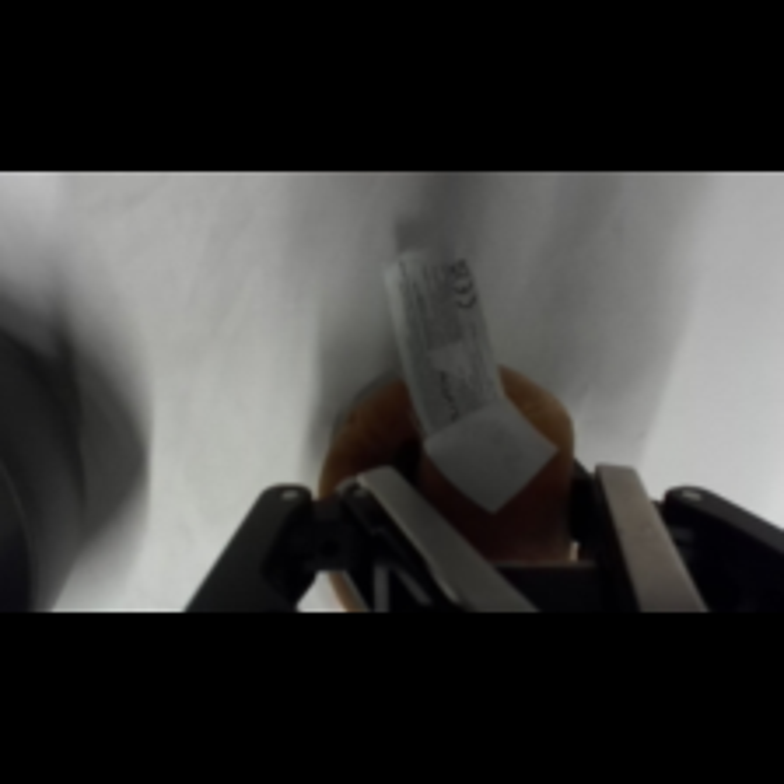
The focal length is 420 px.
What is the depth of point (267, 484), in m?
0.175
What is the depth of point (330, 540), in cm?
10.7
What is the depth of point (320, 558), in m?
0.107
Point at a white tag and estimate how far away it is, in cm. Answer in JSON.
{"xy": [474, 435], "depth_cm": 12.3}
